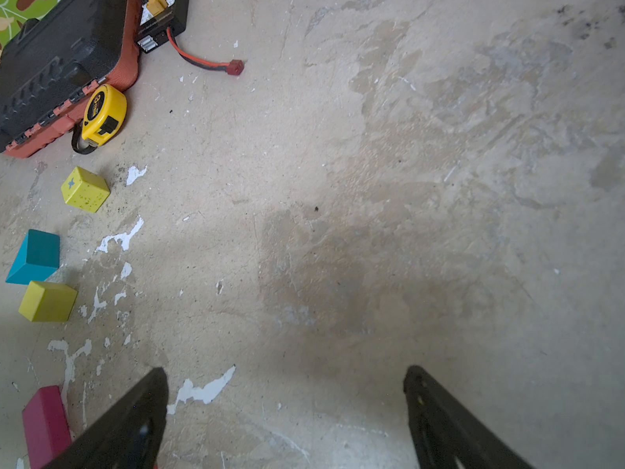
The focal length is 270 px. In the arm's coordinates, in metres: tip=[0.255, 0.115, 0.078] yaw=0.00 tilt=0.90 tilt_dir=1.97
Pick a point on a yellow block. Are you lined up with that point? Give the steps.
Yellow block: at (47, 304)
Spot straight below the gripper: (333, 364)
Gap right in the picture ~ -0.265 m
Gap up in the picture ~ 0.041 m
Picture right, in the arm's axes = (cos(yaw), sin(yaw)) = (cos(0.00), sin(0.00)) = (1.000, 0.000)
Picture up, in the arm's axes = (-sin(yaw), cos(yaw)) = (0.000, 1.000)
Move = gap right * picture right + gap up * picture up = -0.265 * (1.000, 0.000) + 0.041 * (0.000, 1.000) = (-0.265, 0.041) m
New position = tip + move = (0.255, 0.115) + (-0.265, 0.041) = (-0.010, 0.156) m
Length of the move = sqrt((-0.265)**2 + 0.041**2) = 0.268 m
Lined up (within 0.02 m)? 0.268 >= 0.02, so no
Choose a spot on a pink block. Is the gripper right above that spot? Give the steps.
Pink block: at (44, 422)
Spot straight below the gripper: (333, 364)
Gap right in the picture ~ -0.247 m
Gap up in the picture ~ -0.049 m
Picture right, in the arm's axes = (cos(yaw), sin(yaw)) = (cos(0.00), sin(0.00)) = (1.000, 0.000)
Picture up, in the arm's axes = (-sin(yaw), cos(yaw)) = (0.000, 1.000)
Move = gap right * picture right + gap up * picture up = -0.247 * (1.000, 0.000) + (-0.049) * (0.000, 1.000) = (-0.247, -0.049) m
New position = tip + move = (0.255, 0.115) + (-0.247, -0.049) = (0.008, 0.066) m
Length of the move = sqrt((-0.247)**2 + (-0.049)**2) = 0.252 m
Lined up (within 0.02 m)? 0.252 >= 0.02, so no
